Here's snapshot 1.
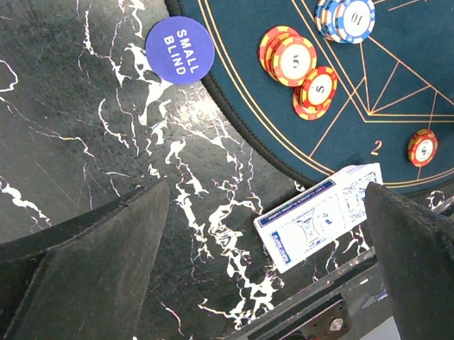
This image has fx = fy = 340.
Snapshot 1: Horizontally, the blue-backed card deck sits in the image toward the right.
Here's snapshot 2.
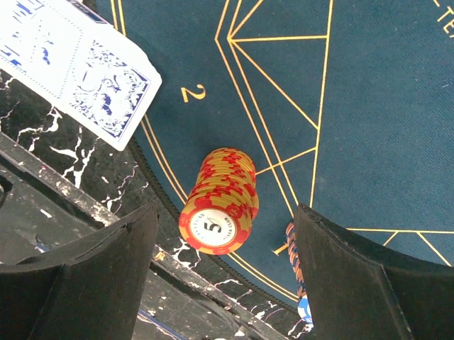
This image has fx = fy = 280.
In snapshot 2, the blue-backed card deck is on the left.
